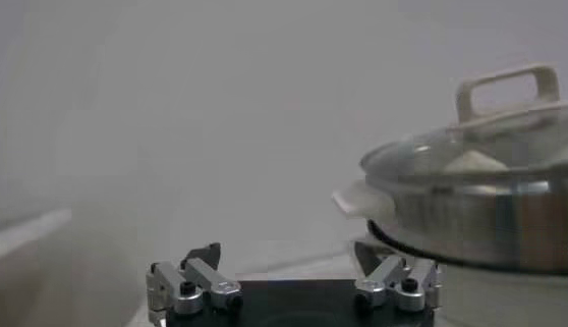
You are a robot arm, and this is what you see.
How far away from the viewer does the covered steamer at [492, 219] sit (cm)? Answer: It's about 23.0 centimeters away.
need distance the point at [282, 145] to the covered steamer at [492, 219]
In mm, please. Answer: They're about 441 millimeters apart.
